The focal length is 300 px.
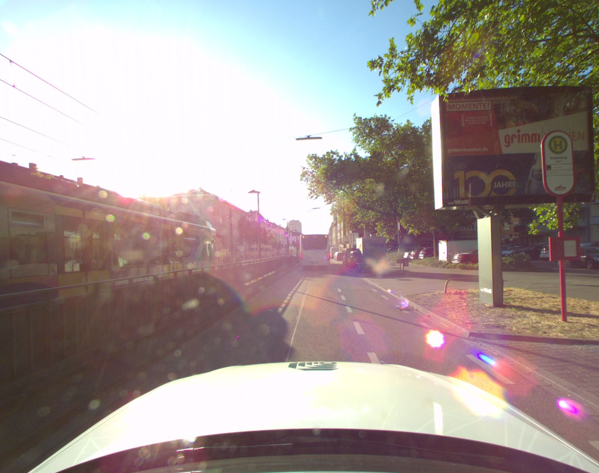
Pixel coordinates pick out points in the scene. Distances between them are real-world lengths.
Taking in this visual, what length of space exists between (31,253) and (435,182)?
9.21 meters

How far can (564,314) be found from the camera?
5827 mm

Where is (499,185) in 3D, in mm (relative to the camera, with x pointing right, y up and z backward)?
(5020, 1262, -7305)

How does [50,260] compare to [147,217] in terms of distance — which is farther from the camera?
[147,217]

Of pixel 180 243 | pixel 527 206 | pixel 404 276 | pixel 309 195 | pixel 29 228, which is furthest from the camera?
pixel 309 195

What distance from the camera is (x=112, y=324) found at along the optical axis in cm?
422

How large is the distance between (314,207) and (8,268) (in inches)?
1803

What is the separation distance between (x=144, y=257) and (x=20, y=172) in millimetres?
3985

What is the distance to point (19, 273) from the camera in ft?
18.4

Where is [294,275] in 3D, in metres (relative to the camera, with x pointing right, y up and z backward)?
(-0.29, -2.63, -19.86)

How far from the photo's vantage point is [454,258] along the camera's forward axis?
2144cm

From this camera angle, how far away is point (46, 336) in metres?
3.17

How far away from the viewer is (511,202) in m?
7.07

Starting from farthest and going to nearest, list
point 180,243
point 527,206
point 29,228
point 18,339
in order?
point 180,243 > point 527,206 > point 29,228 > point 18,339

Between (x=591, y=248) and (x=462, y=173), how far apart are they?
62.2 ft

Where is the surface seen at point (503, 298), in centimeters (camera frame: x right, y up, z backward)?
(562, -169, -787)

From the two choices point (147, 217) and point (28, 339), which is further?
point (147, 217)

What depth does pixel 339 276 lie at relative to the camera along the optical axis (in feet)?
61.5

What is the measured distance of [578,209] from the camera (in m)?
8.30

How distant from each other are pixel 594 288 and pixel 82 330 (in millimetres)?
13614

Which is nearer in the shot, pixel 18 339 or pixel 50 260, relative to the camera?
pixel 18 339

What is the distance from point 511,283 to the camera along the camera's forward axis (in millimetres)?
11606

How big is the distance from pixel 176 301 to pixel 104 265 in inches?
123
